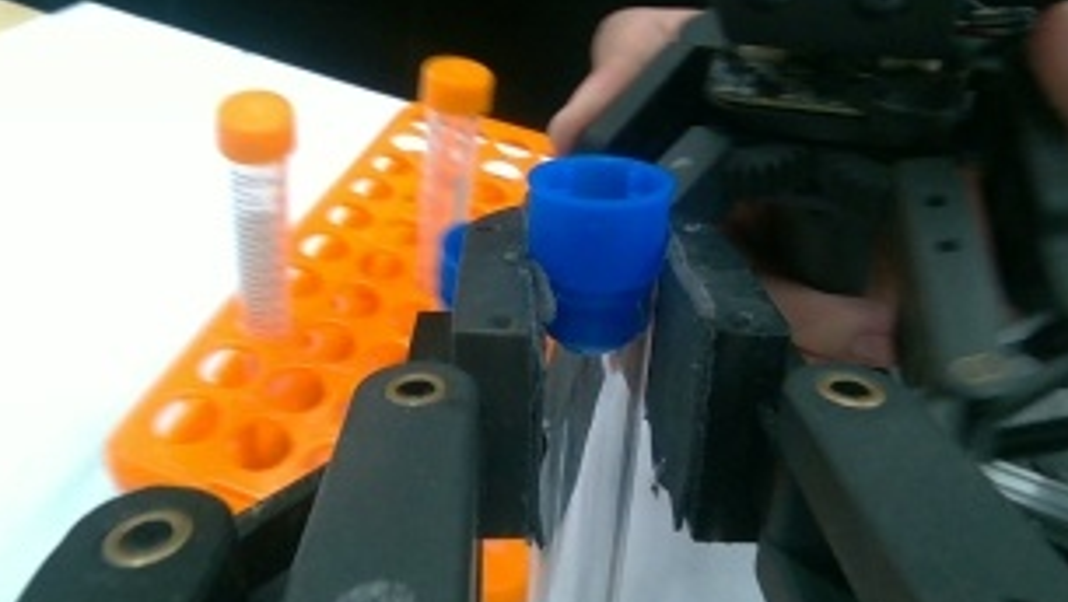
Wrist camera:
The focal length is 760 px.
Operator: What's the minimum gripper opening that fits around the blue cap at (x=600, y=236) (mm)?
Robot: 16 mm
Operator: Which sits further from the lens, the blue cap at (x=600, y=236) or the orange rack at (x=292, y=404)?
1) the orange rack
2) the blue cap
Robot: 1) the orange rack
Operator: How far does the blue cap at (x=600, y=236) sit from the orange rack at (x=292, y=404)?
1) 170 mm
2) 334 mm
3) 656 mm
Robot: 1) 170 mm
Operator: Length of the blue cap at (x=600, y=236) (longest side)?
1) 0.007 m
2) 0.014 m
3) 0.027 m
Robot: 3) 0.027 m
